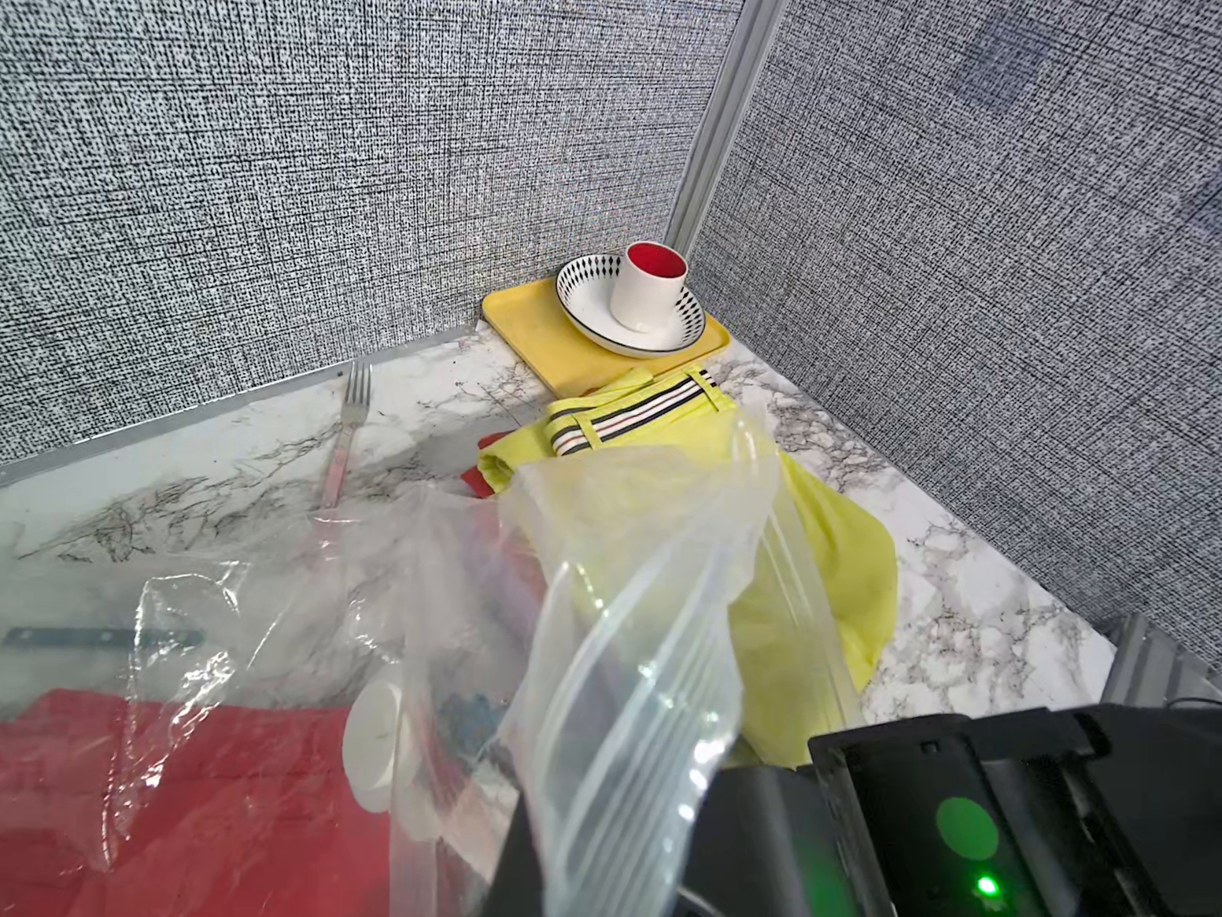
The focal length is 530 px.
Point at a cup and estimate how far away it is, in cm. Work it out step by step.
Pixel: (653, 268)
Edges: (616, 279), (680, 295)
Size in the image = sqrt((680 - 616)^2 + (295 - 279)^2) = 66 px
Actual size ≈ 8.1 cm
Depth = focal length * actual size / size in the image = 530 * 8.1 / 66 = 65.0 cm
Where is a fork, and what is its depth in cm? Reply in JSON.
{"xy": [359, 379], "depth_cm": 54.1}
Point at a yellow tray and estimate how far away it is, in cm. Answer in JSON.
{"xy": [574, 366], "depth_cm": 62.9}
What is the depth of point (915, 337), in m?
0.639
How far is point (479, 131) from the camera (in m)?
0.542
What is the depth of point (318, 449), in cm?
49.0
